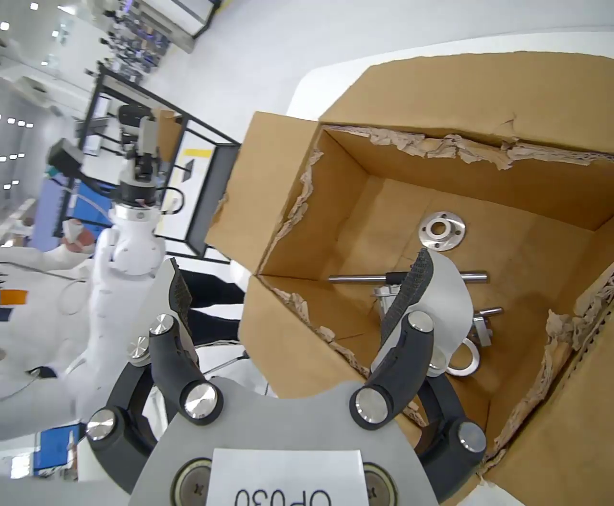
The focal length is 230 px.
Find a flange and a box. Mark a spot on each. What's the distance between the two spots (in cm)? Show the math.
Flange: pixel (441, 230), depth ≈ 32.4 cm
Box: pixel (479, 125), depth ≈ 18.0 cm
Gap in the image plane ≈ 9.8 cm
Depth gap = 32.4 - 18.0 = 14.4 cm
Straight-line distance = √(gap in the image plane² + depth gap²) = √(9.8² + 14.4²) = 17.4 cm
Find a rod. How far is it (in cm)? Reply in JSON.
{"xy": [355, 277], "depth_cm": 39.0}
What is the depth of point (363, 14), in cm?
133.6
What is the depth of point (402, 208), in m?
0.363
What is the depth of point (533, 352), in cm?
23.0
